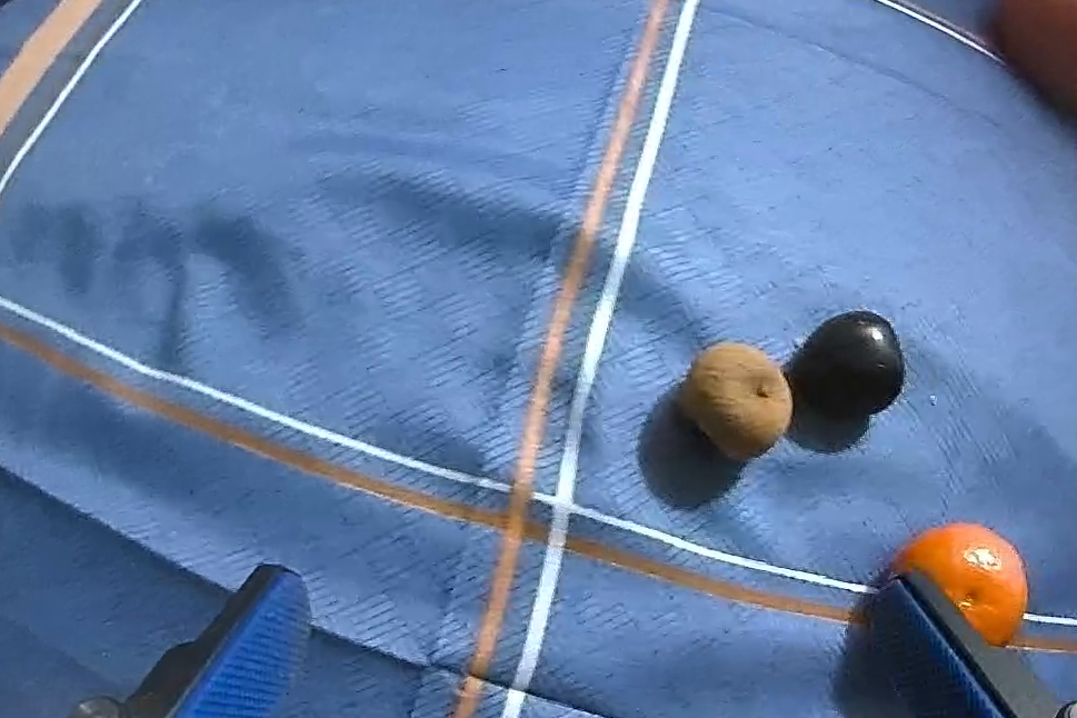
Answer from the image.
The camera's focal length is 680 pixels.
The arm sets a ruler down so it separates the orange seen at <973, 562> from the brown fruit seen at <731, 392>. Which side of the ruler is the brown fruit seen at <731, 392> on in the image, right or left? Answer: left
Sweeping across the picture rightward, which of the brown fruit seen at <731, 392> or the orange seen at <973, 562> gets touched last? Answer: the orange
